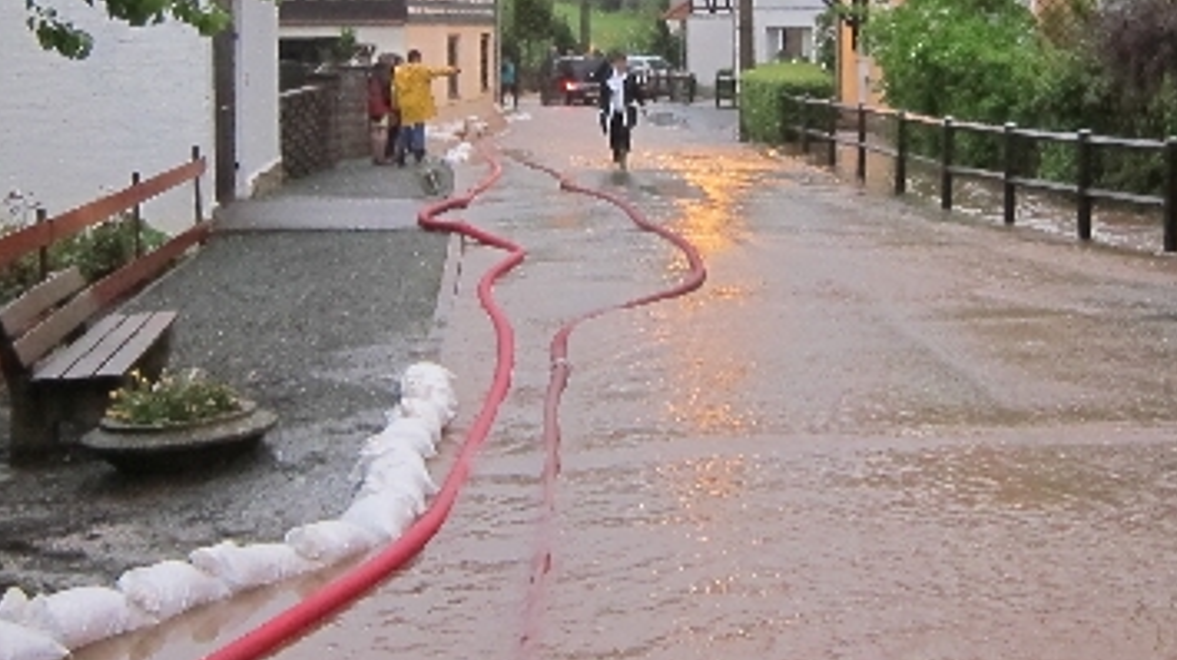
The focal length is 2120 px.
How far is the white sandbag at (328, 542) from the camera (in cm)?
713.3
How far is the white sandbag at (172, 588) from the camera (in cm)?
648.0
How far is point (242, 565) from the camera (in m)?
6.777
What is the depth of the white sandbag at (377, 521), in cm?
745.7
